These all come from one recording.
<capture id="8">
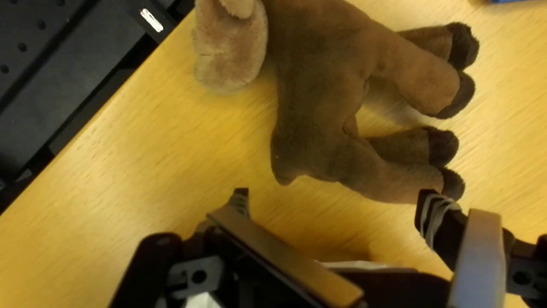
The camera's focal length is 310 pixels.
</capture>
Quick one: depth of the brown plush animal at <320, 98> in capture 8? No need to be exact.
Depth: 17 cm.
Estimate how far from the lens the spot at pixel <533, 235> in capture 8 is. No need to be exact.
It's 26 cm away.
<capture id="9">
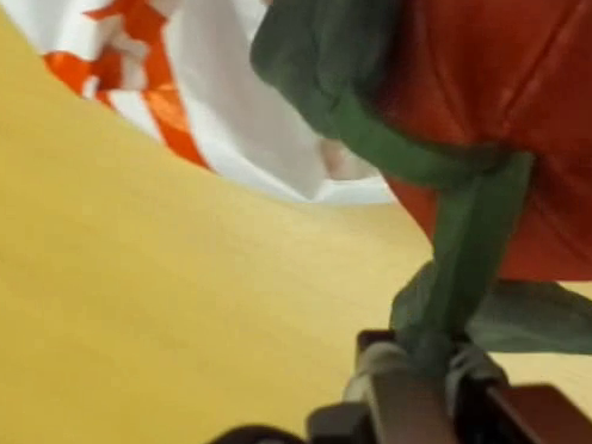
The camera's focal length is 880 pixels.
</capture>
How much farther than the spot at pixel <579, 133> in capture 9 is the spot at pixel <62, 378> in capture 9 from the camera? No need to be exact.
The spot at pixel <62, 378> in capture 9 sits 66 cm further back.
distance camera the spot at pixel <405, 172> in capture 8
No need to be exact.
Around 19 cm.
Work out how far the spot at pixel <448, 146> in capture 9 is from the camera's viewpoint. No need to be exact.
I'd estimate 15 cm.
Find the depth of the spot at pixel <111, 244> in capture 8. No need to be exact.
25 cm or so.
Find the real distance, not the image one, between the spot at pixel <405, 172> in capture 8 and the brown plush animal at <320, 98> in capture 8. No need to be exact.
Somewhere around 7 cm.
